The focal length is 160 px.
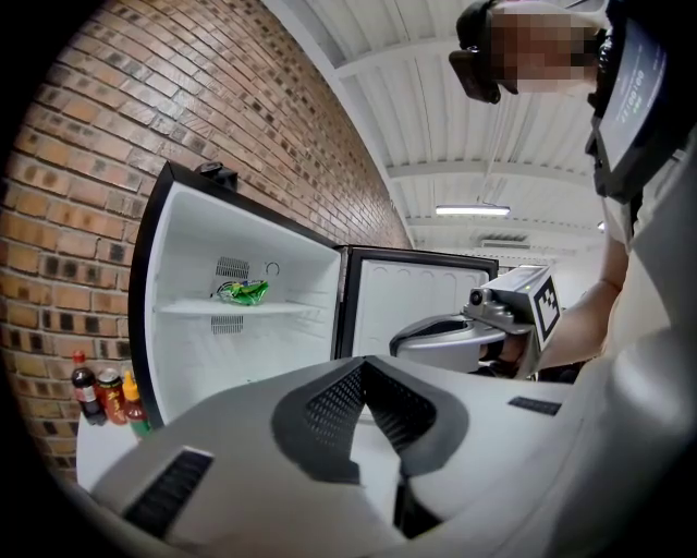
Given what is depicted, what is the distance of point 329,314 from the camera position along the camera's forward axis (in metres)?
0.420

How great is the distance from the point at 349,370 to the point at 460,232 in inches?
156.40

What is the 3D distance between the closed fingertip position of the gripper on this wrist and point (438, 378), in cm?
5.4

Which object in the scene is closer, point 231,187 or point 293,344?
point 231,187

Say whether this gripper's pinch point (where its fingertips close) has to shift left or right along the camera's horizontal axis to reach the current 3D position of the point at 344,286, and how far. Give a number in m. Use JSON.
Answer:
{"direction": "left", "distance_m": 0.041}

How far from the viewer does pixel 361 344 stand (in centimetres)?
38.9

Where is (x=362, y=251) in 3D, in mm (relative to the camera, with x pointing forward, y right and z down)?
(415, 12, -62)

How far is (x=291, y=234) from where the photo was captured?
0.294 meters

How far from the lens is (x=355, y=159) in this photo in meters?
1.144

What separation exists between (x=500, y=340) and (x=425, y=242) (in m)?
4.010

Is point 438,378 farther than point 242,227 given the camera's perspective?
No

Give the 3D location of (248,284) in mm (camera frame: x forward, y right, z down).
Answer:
(300, -224, 20)

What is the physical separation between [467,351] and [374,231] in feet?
5.187

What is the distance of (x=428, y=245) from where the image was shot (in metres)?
3.782

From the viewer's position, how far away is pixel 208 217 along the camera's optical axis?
195 mm

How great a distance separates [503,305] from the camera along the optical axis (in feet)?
0.451

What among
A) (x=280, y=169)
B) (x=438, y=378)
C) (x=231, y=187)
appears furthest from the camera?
(x=280, y=169)

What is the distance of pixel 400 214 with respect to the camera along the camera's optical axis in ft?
8.372

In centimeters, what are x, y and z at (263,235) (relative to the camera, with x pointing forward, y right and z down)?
(29.2, -18.7, -7.8)

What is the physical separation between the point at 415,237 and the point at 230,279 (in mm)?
3741

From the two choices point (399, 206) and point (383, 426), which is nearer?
point (383, 426)

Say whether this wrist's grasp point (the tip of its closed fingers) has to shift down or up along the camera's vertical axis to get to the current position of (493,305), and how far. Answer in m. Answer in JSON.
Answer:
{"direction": "up", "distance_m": 0.020}

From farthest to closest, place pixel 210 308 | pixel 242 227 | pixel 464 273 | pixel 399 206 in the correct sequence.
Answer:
pixel 399 206 > pixel 464 273 > pixel 242 227 > pixel 210 308

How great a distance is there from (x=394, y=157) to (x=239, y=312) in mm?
2285

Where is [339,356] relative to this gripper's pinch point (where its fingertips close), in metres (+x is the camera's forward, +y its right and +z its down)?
(0.280, -0.055, 0.155)

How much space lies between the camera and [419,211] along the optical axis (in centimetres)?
294.3

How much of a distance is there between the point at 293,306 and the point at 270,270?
151mm
